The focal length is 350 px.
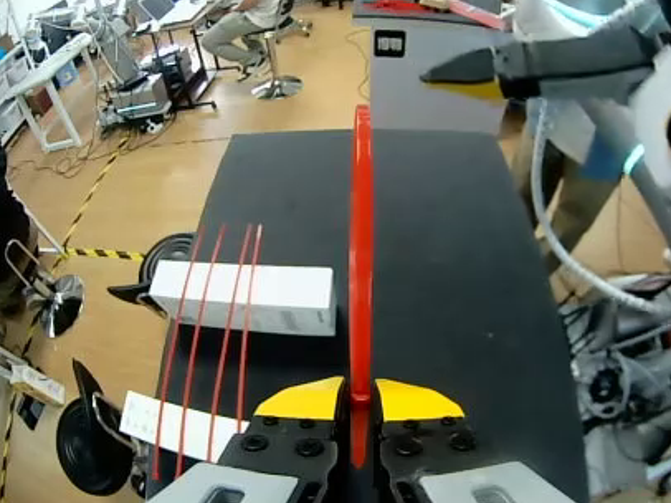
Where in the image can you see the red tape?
(361, 219)

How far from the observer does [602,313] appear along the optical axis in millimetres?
980

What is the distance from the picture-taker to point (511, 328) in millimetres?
526

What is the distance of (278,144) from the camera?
83.3 cm

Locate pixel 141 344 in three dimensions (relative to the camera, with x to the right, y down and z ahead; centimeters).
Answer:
(-88.8, 43.2, 138.2)

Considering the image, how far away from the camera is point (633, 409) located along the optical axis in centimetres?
83.3

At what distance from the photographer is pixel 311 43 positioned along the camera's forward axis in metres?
3.004

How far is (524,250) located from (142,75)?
278.6cm

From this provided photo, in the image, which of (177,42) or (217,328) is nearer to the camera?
(217,328)

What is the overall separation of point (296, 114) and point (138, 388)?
6.347 ft

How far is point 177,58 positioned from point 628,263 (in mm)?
3308

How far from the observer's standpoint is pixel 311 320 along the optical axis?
49.5 cm

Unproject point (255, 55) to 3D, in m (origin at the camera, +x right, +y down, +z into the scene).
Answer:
(-0.590, -1.359, 2.140)

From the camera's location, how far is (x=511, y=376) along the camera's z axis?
18.91 inches

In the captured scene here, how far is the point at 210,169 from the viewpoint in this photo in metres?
2.012

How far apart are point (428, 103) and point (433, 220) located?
1392mm

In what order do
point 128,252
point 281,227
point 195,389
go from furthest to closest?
point 128,252, point 281,227, point 195,389

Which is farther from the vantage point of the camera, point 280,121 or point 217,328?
point 280,121
